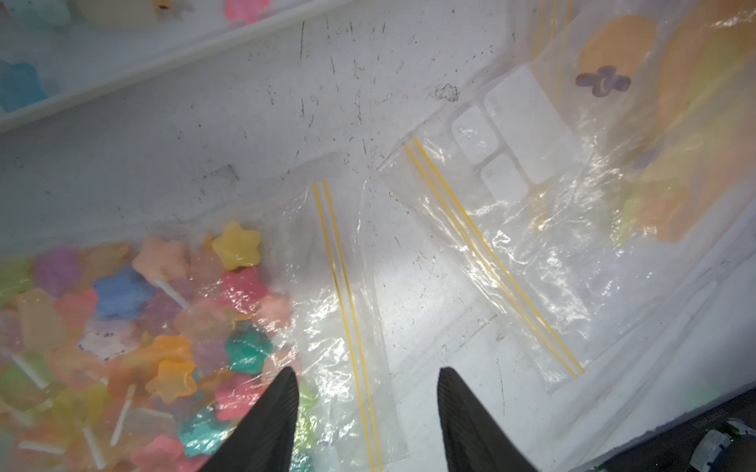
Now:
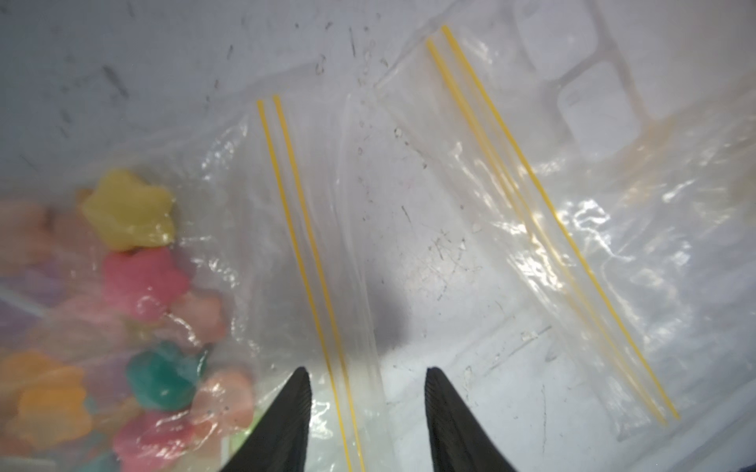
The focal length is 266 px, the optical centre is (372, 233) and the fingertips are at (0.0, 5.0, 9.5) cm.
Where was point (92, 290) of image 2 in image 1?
[214, 294]
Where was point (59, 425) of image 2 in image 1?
[181, 384]
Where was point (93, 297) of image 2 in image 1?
[215, 299]
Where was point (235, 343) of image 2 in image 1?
[293, 330]
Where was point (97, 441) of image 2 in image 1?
[204, 395]
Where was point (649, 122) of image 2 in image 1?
[533, 185]
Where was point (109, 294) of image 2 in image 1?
[223, 296]
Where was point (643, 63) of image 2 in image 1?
[525, 154]
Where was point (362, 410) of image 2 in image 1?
[373, 379]
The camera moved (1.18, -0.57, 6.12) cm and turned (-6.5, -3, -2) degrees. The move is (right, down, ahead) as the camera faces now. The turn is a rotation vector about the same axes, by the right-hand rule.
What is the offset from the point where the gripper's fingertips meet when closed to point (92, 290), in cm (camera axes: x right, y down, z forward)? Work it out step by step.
Same point in image 1: (214, 294)
Lens distortion: small
Corrected for the turn = (214, 294) rotated by (6.5, 3, 2) degrees = (233, 257)
Disparity in x = 233 − 92 = 141 px
Pixels from centre = 233 − 372 = -139 px
Depth = (focal length × move right − pixels from centre × move ahead) ÷ disparity = (266 × 1.18 − (-139) × 6.12) ÷ 141 = (313.88 − (-850.68)) ÷ 141 = 1164.56 ÷ 141 = 8.3 cm
Right of the camera = (x − centre x) × depth ÷ focal length = (92 − 372) × 8.3 ÷ 266 = -8.7 cm
Down from the camera = (y − centre y) × depth ÷ focal length = (290 − 233) × 8.3 ÷ 266 = 1.8 cm
Offset = (right, down, depth) − fingertips = (-8.7, 1.8, 8.3) − (0.0, 5.0, 9.5) = (-8.7, -3.2, -1.2) cm
If I closed now, would that point be between the fingertips? no
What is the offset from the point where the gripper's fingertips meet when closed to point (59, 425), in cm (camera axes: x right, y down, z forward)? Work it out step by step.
Same point in image 1: (181, 384)
Lens distortion: small
Corrected for the turn = (181, 384) rotated by (6.5, 3, 2) degrees = (206, 336)
Disparity in x = 206 − 59 = 147 px
Pixels from centre = 206 − 372 = -166 px
Depth = (focal length × move right − pixels from centre × move ahead) ÷ disparity = (266 × 1.18 − (-166) × 6.12) ÷ 147 = (313.88 − (-1015.92)) ÷ 147 = 1329.8 ÷ 147 = 9.0 cm
Right of the camera ≈ -10.6 cm
Down from the camera ≈ 6.2 cm
Offset = (right, down, depth) − fingertips = (-10.6, 6.2, 9.0) − (0.0, 5.0, 9.5) = (-10.6, 1.2, -0.5) cm
If I closed now, would that point be between the fingertips? no
